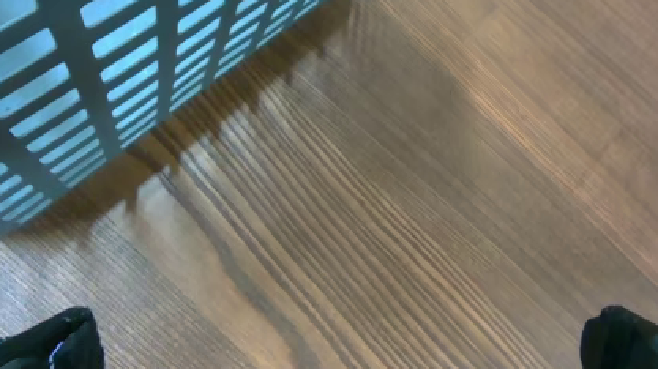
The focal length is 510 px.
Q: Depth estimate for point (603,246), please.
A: 42.5 centimetres
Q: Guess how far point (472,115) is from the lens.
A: 42.8 centimetres
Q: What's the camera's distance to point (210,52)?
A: 28.6 centimetres
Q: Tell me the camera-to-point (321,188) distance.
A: 38.0 centimetres
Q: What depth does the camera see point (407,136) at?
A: 40.8 centimetres
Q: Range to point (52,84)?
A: 18.2 centimetres
